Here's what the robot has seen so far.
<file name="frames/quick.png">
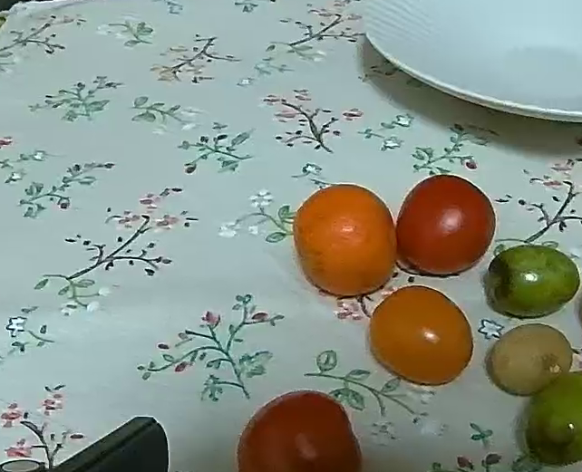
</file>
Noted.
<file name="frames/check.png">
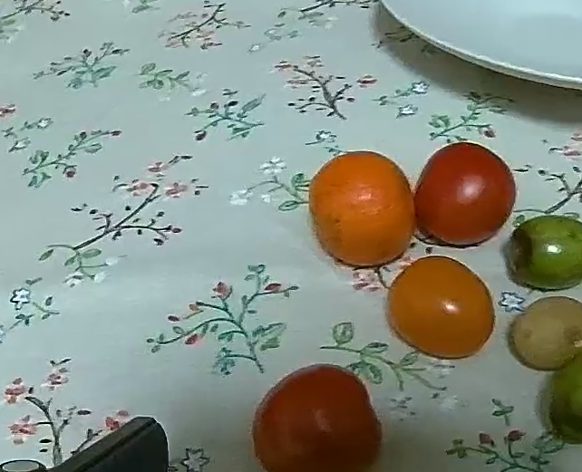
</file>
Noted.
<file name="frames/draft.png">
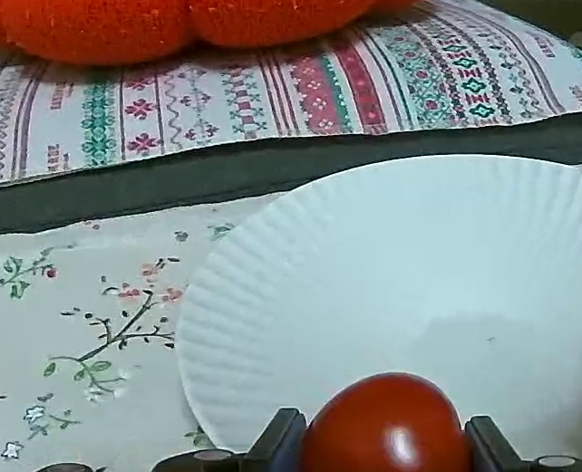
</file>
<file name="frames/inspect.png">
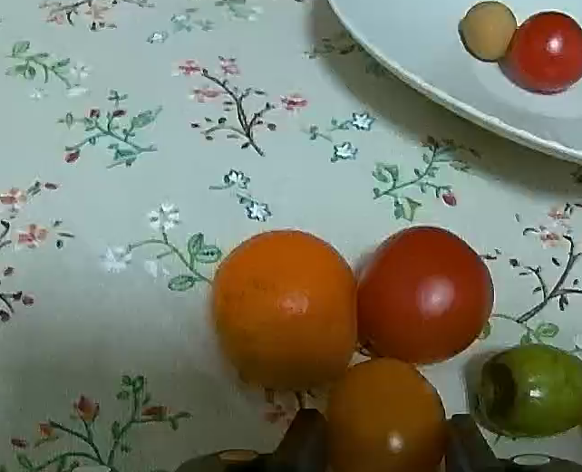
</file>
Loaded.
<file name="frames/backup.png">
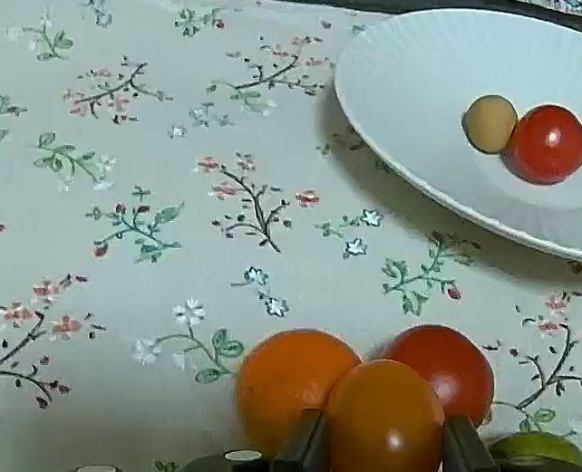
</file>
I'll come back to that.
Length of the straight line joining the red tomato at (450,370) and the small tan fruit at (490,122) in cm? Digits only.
16.3
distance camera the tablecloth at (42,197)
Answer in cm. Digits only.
27.7
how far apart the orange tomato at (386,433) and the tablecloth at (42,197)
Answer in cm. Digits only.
19.5
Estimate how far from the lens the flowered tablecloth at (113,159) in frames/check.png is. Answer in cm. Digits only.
32.4
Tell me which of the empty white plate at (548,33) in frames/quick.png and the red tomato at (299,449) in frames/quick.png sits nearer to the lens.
red tomato
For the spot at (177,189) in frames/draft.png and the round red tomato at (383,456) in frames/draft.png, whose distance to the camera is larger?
spot at (177,189) in frames/draft.png
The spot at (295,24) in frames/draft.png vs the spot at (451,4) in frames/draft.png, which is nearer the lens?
spot at (295,24) in frames/draft.png
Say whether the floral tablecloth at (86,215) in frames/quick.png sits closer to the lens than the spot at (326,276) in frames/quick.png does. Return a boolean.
false
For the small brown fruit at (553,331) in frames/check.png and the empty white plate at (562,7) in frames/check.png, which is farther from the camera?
empty white plate
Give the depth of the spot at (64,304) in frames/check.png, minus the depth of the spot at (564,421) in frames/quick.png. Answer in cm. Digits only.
6.9
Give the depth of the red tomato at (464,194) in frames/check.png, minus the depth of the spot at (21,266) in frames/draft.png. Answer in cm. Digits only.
-6.0
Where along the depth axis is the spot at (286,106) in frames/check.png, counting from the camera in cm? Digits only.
33.4
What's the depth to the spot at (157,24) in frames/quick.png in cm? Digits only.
44.5
